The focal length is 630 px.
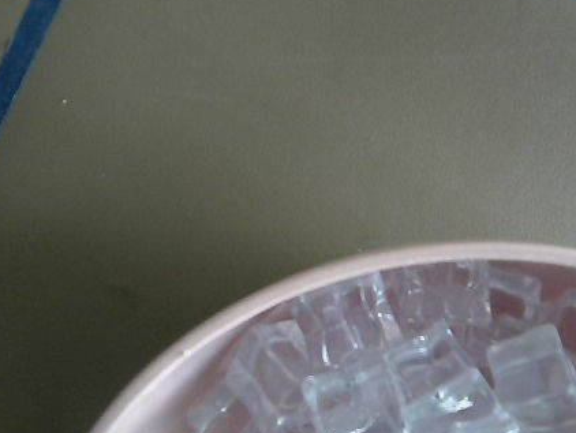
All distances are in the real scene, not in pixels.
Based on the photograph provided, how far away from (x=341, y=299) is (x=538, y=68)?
0.106 metres

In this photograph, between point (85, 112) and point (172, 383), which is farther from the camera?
point (85, 112)

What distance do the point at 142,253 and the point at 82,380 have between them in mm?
55

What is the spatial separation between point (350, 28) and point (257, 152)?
5.3cm

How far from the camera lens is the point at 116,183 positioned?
0.752 feet

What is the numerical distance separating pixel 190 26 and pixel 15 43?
0.061 metres

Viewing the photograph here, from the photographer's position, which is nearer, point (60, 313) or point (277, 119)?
point (277, 119)

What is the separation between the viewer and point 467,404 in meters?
0.155

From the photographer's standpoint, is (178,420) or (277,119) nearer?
(178,420)

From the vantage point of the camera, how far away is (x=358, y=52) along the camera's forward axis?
8.36 inches

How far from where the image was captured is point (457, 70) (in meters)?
0.209

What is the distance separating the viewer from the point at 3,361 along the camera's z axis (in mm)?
245

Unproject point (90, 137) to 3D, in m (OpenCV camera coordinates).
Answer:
(-0.069, -0.028, 0.227)

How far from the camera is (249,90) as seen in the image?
21.9 centimetres

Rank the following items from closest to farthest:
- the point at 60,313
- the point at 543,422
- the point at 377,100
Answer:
the point at 543,422 → the point at 377,100 → the point at 60,313

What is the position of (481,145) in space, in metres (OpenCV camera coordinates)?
(0.066, -0.024, 0.213)

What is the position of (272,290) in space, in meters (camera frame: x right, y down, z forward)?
(-0.003, 0.015, 0.128)

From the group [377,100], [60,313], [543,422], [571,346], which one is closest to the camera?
[543,422]

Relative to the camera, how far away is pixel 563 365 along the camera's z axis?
156 mm

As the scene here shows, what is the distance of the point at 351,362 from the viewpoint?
6.66 inches

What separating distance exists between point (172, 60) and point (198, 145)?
0.030m

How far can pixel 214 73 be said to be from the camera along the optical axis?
0.219 metres

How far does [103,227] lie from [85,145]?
0.030 meters
